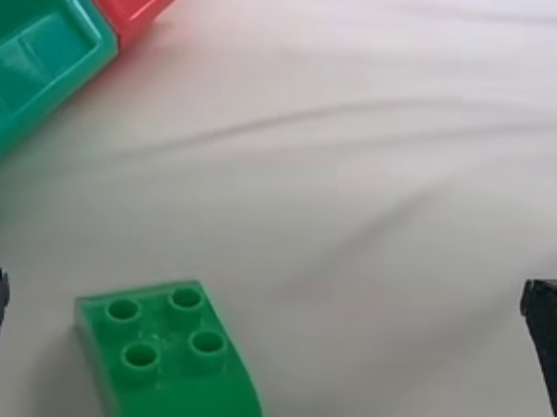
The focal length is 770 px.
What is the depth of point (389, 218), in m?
0.240
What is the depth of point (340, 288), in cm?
21.2
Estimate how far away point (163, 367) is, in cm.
16.1
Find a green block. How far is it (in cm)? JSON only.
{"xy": [181, 402], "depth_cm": 15.5}
